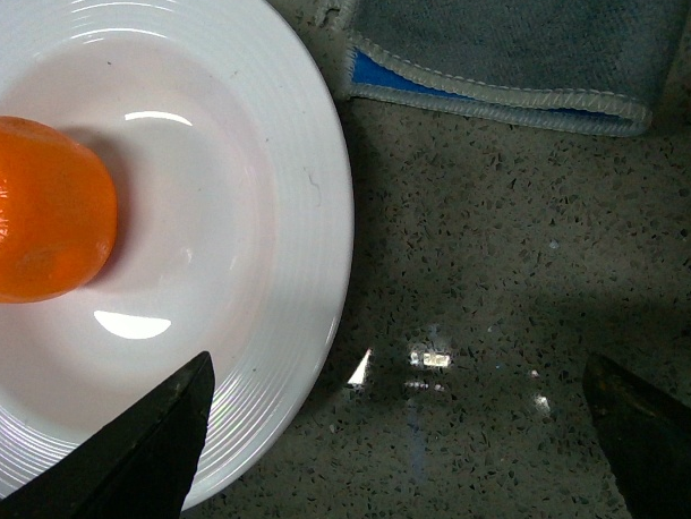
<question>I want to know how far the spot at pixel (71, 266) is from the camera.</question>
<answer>17.8 centimetres</answer>
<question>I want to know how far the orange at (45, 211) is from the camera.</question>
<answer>16.2 centimetres</answer>
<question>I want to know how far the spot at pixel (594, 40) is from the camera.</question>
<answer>14.4 centimetres</answer>
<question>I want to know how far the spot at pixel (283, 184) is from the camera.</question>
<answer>15.4 centimetres</answer>
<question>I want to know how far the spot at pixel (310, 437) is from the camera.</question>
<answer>18.2 centimetres</answer>
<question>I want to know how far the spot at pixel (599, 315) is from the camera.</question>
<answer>15.5 centimetres</answer>
